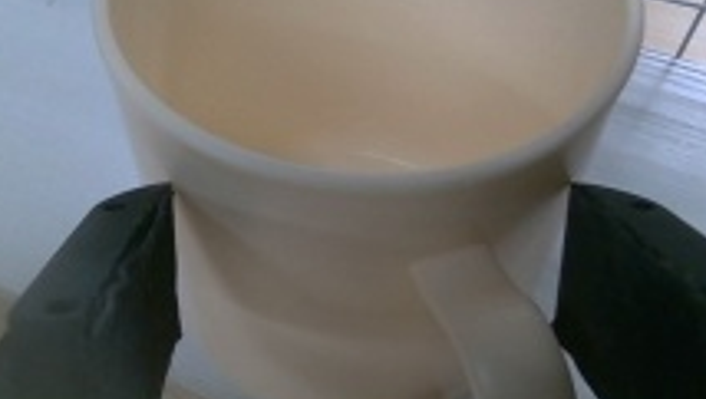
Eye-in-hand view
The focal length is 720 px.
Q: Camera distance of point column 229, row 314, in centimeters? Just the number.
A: 12
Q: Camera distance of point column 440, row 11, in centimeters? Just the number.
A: 17
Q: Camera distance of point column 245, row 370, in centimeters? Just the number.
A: 14
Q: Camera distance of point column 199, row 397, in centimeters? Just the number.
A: 18
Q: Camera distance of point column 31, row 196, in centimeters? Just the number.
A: 19
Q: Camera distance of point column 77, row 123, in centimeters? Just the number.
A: 21
